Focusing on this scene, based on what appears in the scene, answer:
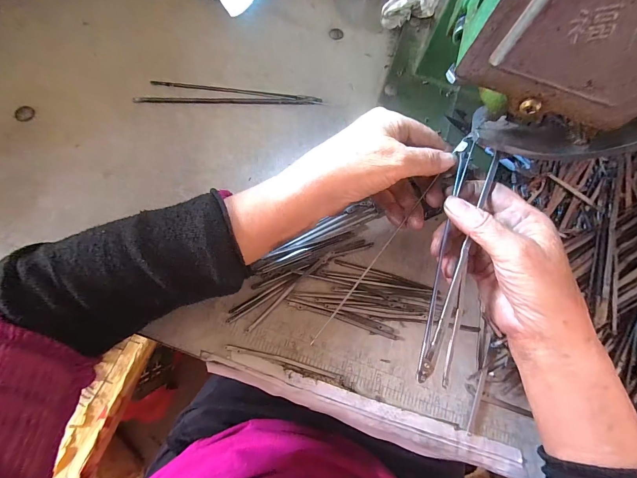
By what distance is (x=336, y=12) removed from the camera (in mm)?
371

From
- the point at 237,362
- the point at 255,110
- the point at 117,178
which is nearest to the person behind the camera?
the point at 237,362

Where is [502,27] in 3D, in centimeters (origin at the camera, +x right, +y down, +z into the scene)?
(8.1, -9.3, 13.3)

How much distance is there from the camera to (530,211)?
8.38 inches

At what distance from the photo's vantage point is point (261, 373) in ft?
0.790

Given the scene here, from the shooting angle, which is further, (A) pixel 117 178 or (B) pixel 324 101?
(B) pixel 324 101

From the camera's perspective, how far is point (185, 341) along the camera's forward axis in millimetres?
243

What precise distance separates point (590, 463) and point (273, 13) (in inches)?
19.58

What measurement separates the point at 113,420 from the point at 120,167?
32.5 cm

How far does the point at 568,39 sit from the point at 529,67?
0.053 ft

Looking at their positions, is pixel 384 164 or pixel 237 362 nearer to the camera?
pixel 384 164

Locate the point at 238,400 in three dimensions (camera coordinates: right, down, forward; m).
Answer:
(-0.099, 0.200, 0.375)

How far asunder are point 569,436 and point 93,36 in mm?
570

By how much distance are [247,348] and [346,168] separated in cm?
16.2

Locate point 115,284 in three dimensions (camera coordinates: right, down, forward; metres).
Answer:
(-0.121, 0.027, 0.181)

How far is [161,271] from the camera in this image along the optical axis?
184mm

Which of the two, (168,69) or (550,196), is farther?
(168,69)

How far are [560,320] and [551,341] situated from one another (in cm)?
1.6

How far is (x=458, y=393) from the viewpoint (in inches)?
9.85

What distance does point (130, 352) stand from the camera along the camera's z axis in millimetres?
422

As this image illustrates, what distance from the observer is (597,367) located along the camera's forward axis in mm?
184

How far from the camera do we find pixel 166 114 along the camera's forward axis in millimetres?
311

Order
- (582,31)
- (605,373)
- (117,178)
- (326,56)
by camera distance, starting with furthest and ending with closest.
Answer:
1. (326,56)
2. (117,178)
3. (605,373)
4. (582,31)
